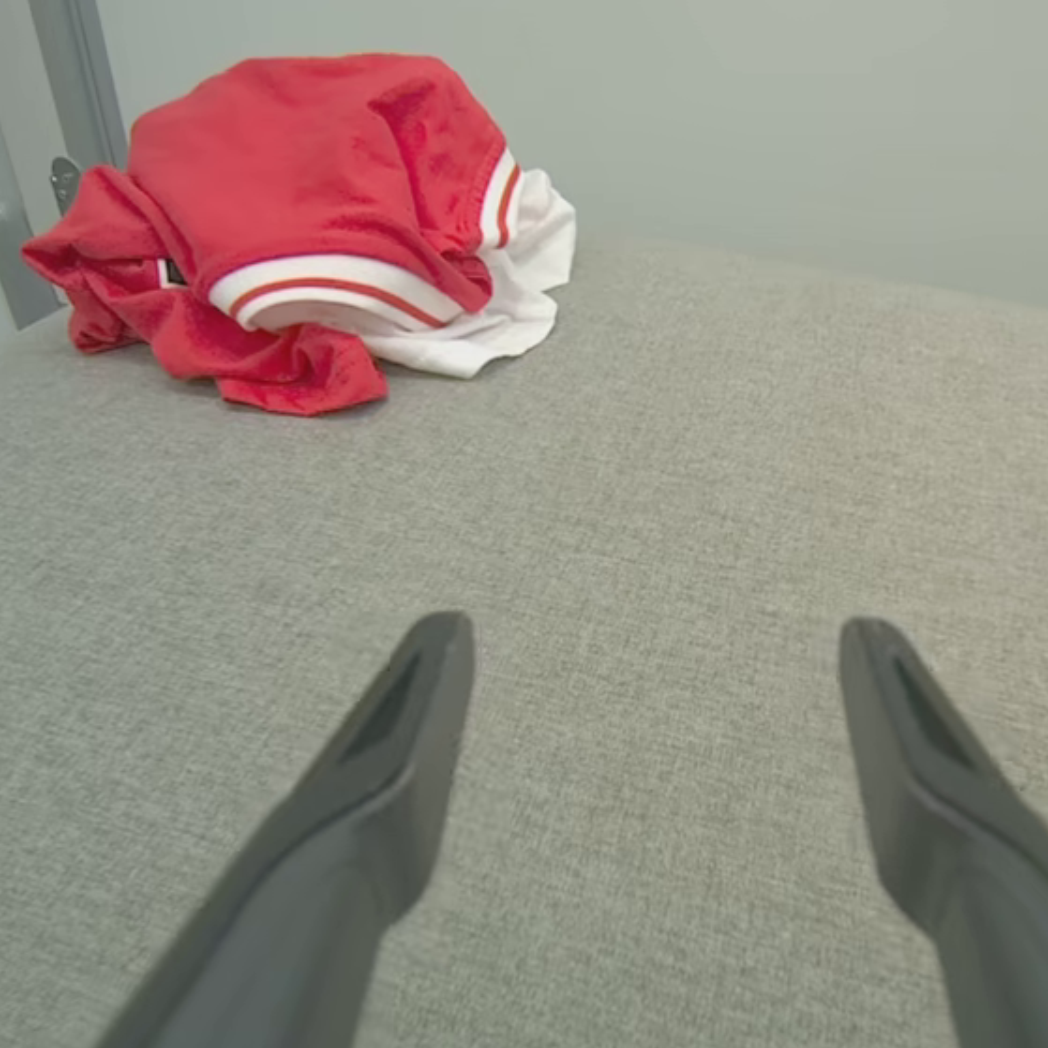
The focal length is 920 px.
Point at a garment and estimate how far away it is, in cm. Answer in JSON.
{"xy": [325, 229], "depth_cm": 29.9}
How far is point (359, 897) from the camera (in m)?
0.08
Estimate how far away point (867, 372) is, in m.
0.35
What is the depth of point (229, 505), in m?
0.27
